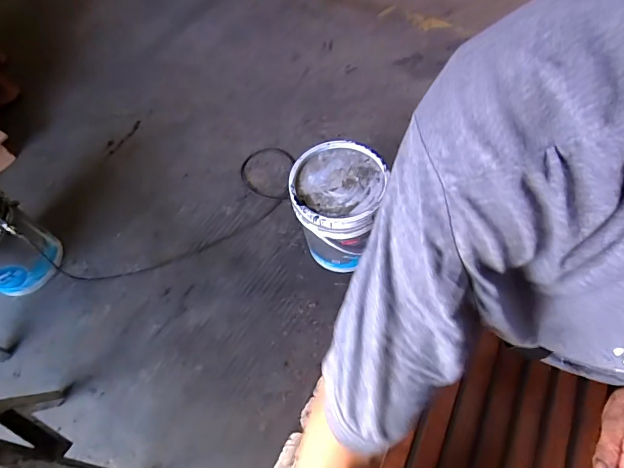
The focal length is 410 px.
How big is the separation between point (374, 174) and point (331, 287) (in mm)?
471

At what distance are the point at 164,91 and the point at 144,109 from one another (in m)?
0.135

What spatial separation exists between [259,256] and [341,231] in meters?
0.473

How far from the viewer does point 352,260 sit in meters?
1.400

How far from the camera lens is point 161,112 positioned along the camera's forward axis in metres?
2.036

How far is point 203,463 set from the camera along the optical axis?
1.261 metres

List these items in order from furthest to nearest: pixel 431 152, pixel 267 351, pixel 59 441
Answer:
pixel 267 351
pixel 59 441
pixel 431 152

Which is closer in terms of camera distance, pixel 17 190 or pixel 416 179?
pixel 416 179

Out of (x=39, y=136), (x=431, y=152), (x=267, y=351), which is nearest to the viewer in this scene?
(x=431, y=152)

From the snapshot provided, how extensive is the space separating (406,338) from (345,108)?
5.940 feet

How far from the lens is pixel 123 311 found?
4.857 ft

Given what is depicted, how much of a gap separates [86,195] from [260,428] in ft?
4.122

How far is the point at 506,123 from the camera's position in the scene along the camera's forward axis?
16.5cm

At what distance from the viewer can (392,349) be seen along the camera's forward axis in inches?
9.63

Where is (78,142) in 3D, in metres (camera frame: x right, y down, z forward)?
(-1.084, -0.424, 1.946)

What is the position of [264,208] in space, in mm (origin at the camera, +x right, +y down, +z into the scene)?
(-191, -102, 1670)

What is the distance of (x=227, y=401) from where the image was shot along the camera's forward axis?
127.2cm

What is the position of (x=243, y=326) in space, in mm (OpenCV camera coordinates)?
(-237, 322, 1422)

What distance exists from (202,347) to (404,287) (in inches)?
51.32

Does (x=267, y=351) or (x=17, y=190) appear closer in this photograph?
(x=267, y=351)

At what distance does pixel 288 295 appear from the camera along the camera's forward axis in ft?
4.749

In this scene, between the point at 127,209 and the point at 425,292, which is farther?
the point at 127,209

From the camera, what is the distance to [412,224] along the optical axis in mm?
206
